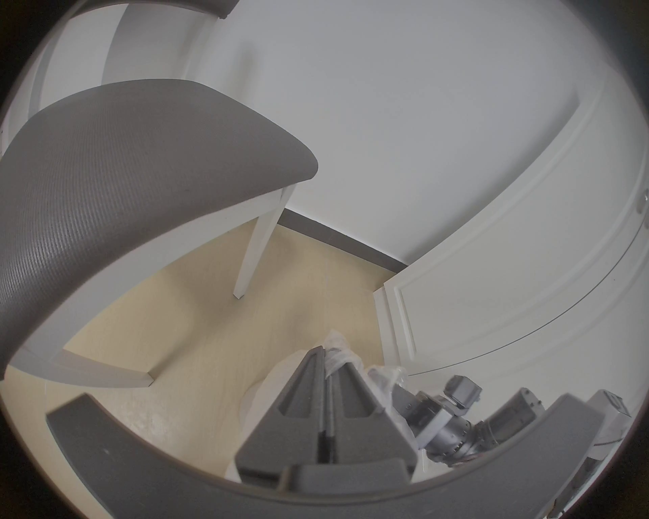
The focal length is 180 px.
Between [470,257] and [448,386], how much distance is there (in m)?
0.462

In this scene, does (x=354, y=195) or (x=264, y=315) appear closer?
(x=264, y=315)

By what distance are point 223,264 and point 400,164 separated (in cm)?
68.8

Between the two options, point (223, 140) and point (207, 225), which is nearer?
point (223, 140)

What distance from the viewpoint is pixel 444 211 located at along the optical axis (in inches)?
27.36

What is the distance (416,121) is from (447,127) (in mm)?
121

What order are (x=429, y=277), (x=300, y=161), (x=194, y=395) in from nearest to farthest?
(x=300, y=161)
(x=194, y=395)
(x=429, y=277)

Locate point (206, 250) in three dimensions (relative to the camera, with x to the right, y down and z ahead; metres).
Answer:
(-0.378, -0.029, 0.498)

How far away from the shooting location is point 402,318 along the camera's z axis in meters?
0.609

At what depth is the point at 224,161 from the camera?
4.14 inches

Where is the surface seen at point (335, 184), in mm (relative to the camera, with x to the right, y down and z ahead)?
(45, -277, 613)

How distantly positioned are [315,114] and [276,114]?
4.54 inches

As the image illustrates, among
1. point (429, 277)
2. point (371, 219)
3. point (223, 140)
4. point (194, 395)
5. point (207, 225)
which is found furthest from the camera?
point (371, 219)

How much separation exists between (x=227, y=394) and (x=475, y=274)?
2.443 ft

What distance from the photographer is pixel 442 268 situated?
1.740ft

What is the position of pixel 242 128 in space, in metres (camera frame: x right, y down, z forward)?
(-0.086, -0.139, 0.148)

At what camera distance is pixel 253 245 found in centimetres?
32.5

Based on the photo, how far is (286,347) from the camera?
472 millimetres

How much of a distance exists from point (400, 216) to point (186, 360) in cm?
89.5

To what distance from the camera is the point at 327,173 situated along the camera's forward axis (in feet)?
1.901

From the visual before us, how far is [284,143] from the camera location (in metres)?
0.179

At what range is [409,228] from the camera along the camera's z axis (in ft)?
2.548
